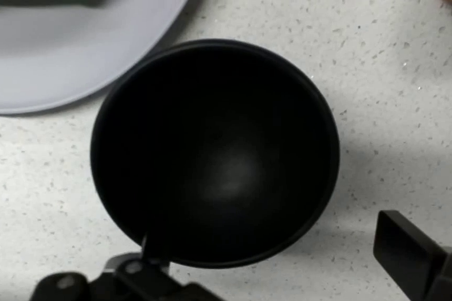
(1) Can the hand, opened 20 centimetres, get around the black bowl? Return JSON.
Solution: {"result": true}
